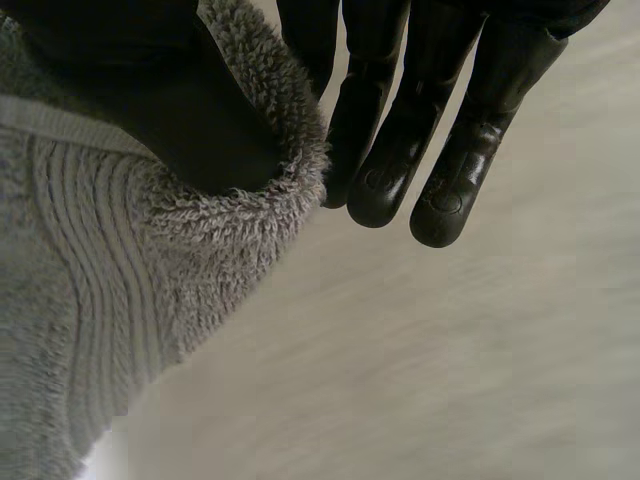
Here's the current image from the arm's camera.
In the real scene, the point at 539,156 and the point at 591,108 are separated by 8.7 centimeters, point to point.
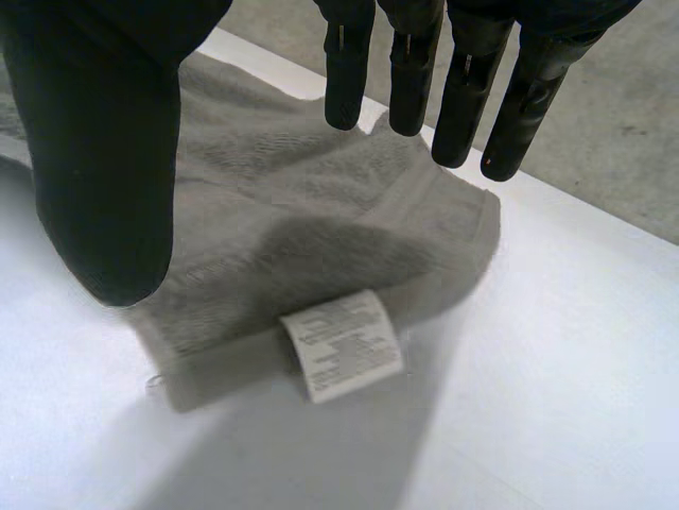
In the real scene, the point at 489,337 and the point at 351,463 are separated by 12.6 centimeters, point to point.
